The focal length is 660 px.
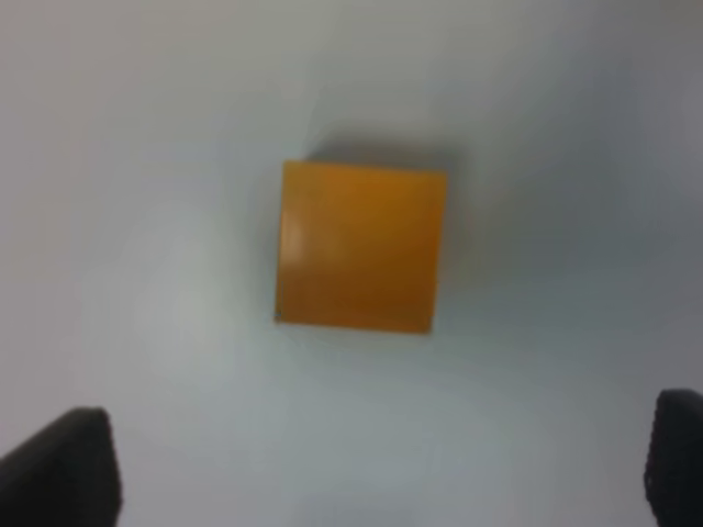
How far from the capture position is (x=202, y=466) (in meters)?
0.191

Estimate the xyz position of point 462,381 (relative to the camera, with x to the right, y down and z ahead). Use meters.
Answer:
(0.032, 0.032, 0.186)

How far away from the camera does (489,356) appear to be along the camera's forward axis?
0.185 meters

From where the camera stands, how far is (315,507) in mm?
191

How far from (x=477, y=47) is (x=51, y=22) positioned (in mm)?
112

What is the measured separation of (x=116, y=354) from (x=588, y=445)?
5.28 inches

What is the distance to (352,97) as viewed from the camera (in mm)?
177

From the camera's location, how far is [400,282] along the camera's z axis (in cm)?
15.9

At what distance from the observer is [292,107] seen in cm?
17.8

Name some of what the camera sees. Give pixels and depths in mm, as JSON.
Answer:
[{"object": "orange cube", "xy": [360, 245], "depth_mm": 159}]

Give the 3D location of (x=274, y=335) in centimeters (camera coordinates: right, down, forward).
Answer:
(-2.1, 1.9, 18.6)

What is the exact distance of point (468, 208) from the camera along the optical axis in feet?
0.590

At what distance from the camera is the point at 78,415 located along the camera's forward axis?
0.112 meters

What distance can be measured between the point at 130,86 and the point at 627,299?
0.145 metres

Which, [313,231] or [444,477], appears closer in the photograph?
[313,231]

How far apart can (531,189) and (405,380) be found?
6.3 centimetres
